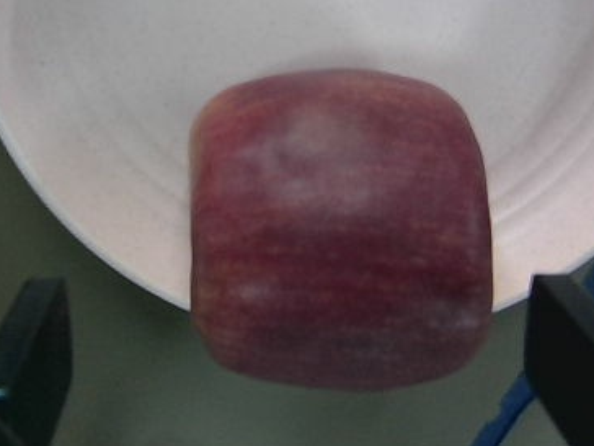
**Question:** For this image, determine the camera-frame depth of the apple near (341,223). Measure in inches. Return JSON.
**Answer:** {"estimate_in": 5.9}

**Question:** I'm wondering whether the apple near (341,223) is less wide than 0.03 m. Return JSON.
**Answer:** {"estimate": false}

